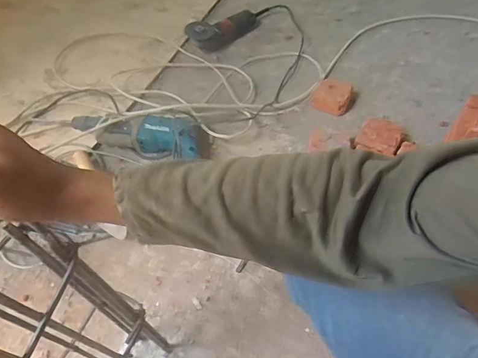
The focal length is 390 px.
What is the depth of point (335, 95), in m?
1.12
